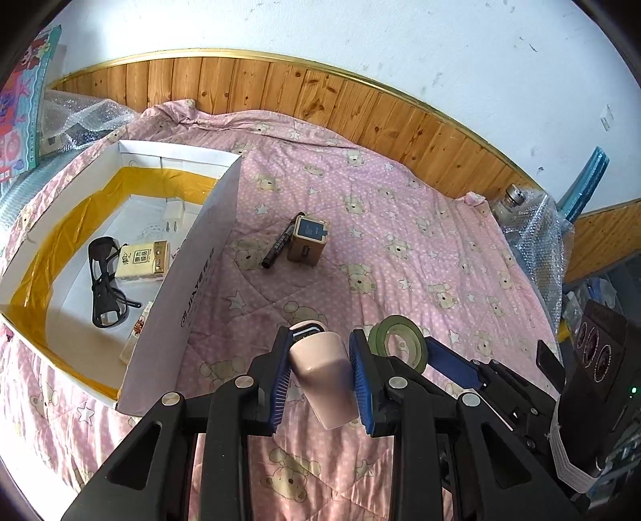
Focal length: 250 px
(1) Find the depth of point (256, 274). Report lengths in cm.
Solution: 32.9 cm
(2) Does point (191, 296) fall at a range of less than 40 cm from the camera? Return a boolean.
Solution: true
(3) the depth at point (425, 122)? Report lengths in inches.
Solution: 20.4 in
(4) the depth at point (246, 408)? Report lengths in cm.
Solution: 6.8 cm
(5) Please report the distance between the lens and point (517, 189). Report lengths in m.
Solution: 0.526 m
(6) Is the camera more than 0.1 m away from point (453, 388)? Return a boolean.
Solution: true
